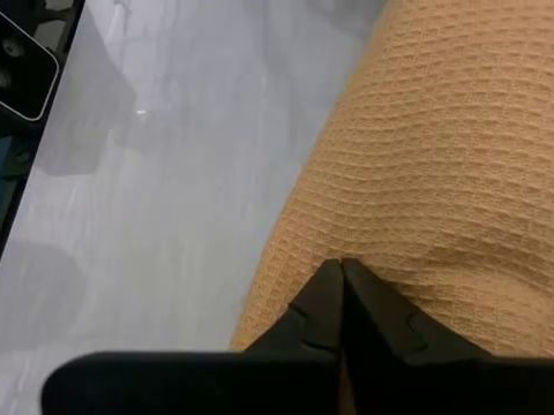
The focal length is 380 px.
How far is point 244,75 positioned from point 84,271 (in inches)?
3.89

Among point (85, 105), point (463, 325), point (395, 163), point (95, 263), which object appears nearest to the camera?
point (463, 325)

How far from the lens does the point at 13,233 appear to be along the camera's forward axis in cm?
16.1

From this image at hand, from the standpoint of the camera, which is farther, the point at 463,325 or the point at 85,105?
the point at 85,105

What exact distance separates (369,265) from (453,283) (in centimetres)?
2.4

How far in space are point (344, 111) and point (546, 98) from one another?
0.06 m

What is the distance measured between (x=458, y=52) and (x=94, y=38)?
0.17m

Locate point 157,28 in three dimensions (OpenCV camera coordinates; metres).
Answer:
(-0.058, -0.087, 0.187)

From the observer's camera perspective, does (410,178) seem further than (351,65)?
No

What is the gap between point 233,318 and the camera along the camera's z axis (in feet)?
0.40

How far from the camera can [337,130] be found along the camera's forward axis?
13.0 centimetres

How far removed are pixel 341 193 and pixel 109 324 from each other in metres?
0.09

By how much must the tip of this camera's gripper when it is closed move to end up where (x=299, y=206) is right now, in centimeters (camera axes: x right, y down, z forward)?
(-1.2, -1.9, 2.1)

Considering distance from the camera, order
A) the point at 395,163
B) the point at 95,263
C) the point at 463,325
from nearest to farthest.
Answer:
the point at 463,325, the point at 395,163, the point at 95,263

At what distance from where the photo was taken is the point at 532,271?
0.10 m

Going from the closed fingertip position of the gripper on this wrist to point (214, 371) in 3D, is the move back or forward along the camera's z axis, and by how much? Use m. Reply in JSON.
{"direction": "back", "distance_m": 0.072}

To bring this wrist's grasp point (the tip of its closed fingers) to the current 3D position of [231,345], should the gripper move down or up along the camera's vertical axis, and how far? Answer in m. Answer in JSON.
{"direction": "down", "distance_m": 0.023}

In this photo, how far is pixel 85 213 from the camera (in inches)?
6.07

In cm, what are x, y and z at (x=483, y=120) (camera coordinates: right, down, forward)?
(6.2, -2.6, 10.7)

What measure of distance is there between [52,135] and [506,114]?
0.604 feet

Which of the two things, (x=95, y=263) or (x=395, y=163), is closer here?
(x=395, y=163)

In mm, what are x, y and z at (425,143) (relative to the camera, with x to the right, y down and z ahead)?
(47, -20, 114)

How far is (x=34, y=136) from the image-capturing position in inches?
7.38

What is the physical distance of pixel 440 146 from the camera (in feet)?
0.36

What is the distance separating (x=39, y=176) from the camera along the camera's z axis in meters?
0.17

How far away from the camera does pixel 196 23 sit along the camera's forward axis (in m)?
0.18

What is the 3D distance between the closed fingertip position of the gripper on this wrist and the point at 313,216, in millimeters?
25
